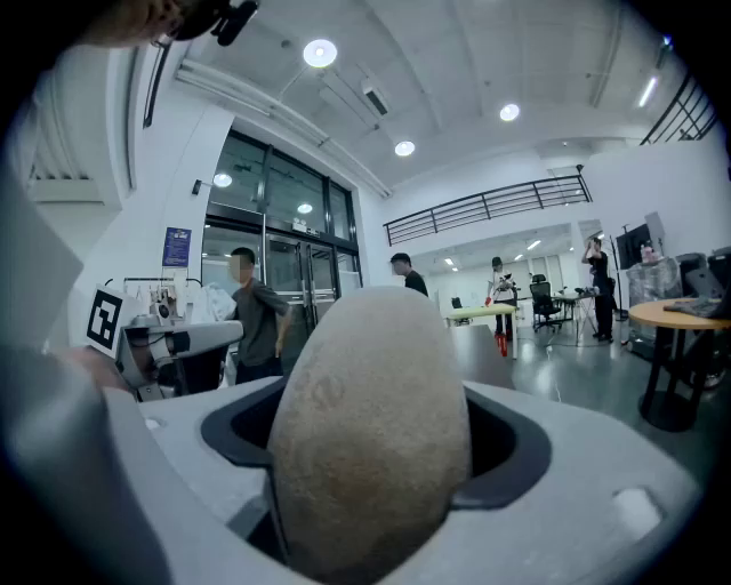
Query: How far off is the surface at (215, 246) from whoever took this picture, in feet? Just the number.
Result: 6.3
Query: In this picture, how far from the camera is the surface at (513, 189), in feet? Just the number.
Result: 11.1
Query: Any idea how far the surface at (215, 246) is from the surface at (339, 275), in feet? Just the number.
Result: 8.1
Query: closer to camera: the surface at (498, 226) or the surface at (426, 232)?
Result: surface at (498, 226)
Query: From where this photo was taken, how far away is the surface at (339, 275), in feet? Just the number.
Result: 12.6
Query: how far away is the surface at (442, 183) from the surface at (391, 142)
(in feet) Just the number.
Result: 6.3
